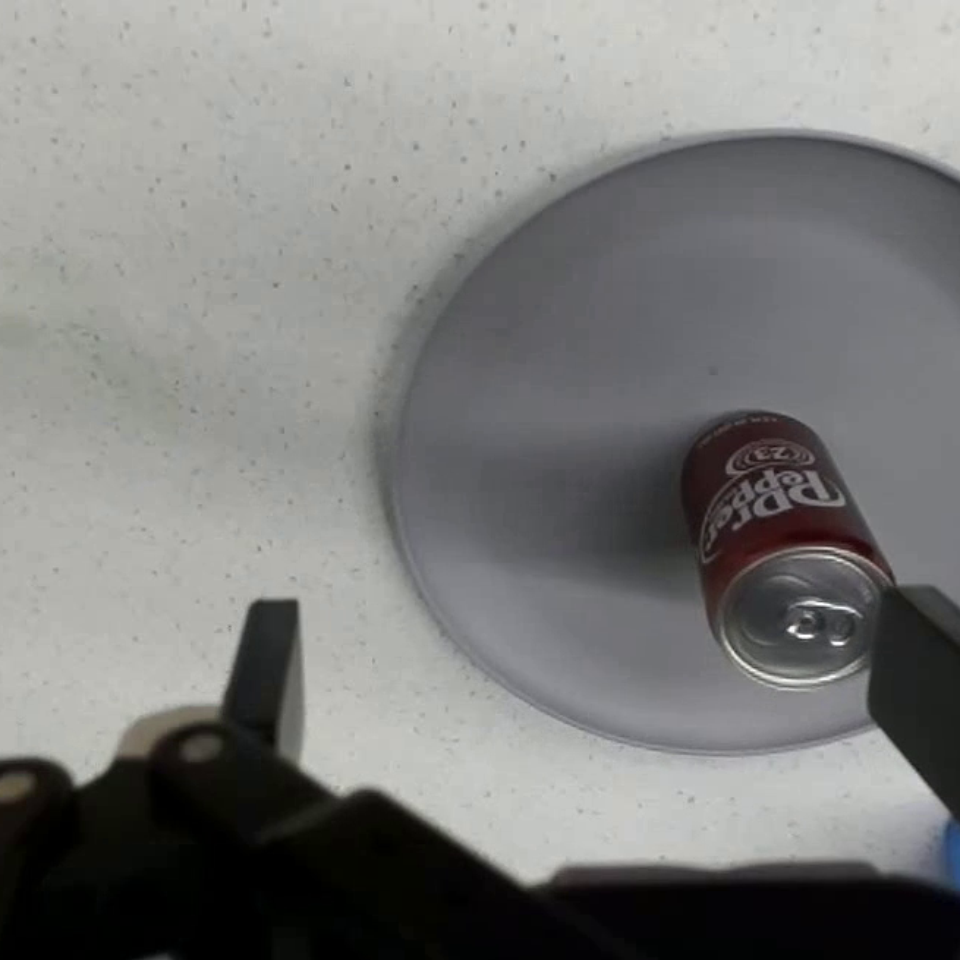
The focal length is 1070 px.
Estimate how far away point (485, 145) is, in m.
0.385
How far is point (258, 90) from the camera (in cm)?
38.7
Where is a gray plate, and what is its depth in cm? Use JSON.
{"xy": [784, 273], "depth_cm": 38.7}
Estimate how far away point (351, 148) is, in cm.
39.2
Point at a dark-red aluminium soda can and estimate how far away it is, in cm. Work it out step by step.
Position in the image: (792, 562)
Endpoints: (701, 568), (867, 526)
Span in pixels = sqrt((867 - 701)**2 + (568 - 526)**2) = 171 px
Actual span ~ 5.2 cm
Depth = focal length * actual span / span in pixels = 1070 * 5.2 / 171 = 32.5 cm
